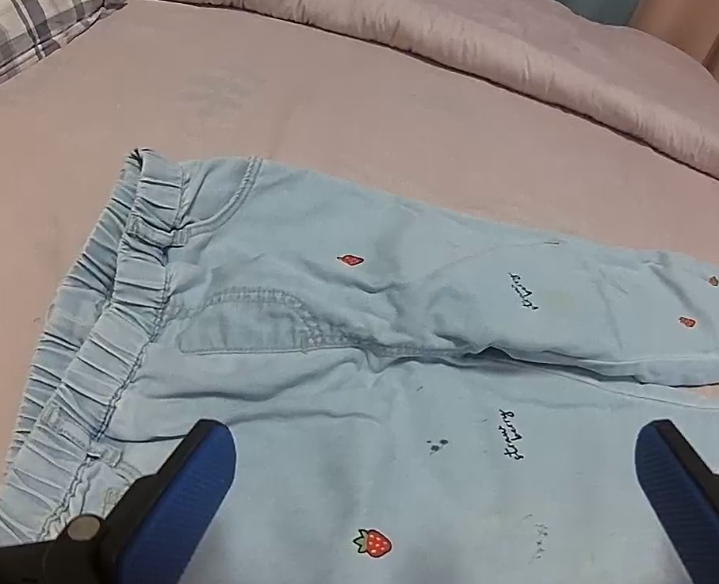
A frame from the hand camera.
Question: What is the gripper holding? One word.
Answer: Nothing

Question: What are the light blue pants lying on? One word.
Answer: Bed

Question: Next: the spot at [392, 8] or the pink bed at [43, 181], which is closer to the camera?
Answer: Looks like the pink bed at [43, 181].

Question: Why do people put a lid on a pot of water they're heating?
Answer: So it boils faster

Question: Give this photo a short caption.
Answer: Light blue strawberry-print pants laid flat

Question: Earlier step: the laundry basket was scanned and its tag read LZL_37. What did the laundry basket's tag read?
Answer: The laundry basket's tag read LZL_37.

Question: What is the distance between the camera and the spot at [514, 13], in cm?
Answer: Close to 89.0 centimetres.

